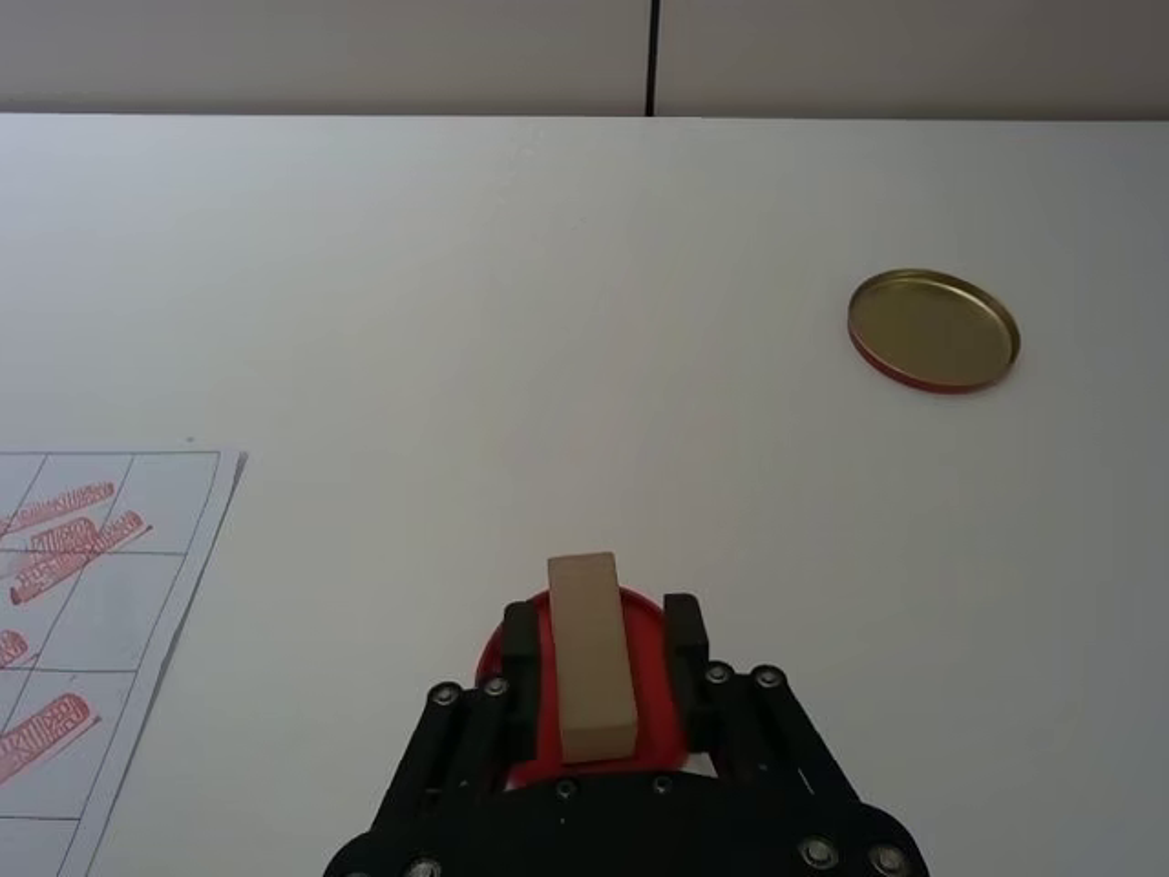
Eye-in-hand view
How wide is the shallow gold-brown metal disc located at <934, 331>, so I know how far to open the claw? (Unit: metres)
Maybe 0.063 m.
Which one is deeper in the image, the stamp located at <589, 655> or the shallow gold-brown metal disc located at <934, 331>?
The shallow gold-brown metal disc, it's more distant.
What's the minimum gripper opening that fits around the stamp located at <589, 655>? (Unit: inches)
Around 0.6 in across.
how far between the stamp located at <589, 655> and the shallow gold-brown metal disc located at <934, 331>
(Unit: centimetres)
19.5 cm
